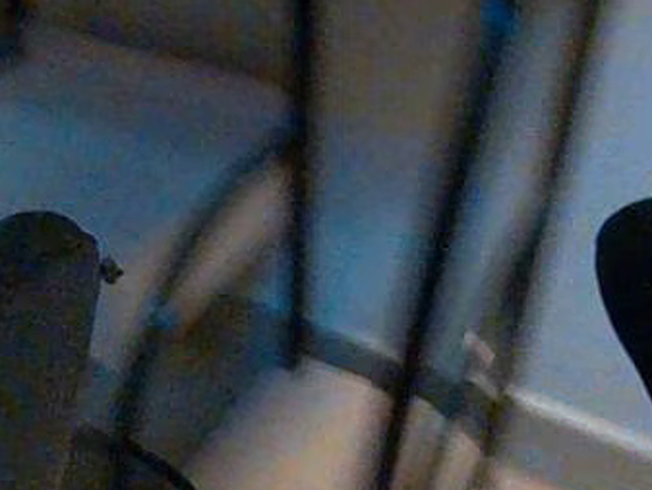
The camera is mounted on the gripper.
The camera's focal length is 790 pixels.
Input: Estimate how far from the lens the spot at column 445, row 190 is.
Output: Around 0.333 metres.
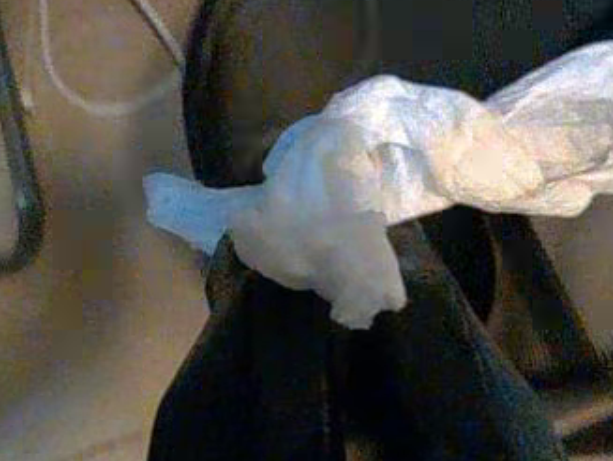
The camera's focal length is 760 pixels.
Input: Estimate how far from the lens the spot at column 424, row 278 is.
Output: Around 0.070 metres.
